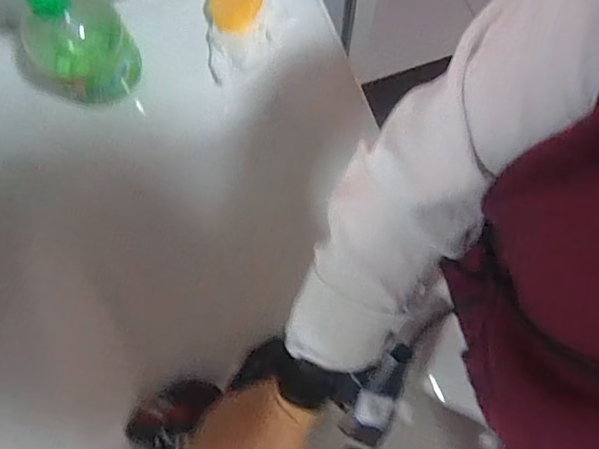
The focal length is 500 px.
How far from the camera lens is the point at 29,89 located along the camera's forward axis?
19.52 inches

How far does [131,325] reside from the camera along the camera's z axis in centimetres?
54.2

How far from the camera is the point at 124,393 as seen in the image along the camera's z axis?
518mm

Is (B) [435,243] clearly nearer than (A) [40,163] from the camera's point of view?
Yes

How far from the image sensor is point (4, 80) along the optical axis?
49.3 centimetres

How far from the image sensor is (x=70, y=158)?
19.93 inches

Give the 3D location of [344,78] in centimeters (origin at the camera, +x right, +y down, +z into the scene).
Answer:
(4.7, -15.1, 50.8)

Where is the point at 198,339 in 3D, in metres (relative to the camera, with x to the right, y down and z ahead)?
(-0.109, 0.124, 0.560)

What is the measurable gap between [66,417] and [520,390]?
410 mm

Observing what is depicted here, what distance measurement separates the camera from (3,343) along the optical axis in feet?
1.57

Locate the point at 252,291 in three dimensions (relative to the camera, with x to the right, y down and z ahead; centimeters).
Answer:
(-5.2, 7.4, 57.2)

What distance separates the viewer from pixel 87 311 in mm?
525

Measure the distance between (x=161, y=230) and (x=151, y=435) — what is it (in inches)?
7.99

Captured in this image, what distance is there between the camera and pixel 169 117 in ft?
1.67

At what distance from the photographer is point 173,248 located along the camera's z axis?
0.55 m

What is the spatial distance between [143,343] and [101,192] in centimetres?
16.4

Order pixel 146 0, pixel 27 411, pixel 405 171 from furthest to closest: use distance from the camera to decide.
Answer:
pixel 146 0
pixel 27 411
pixel 405 171

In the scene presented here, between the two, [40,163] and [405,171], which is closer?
[405,171]

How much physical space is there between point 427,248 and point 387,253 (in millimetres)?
25

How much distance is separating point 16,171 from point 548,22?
1.563 ft

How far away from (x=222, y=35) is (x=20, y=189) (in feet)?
0.82

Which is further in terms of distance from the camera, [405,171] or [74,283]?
[74,283]

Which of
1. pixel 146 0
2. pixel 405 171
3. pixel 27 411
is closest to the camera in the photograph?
pixel 405 171
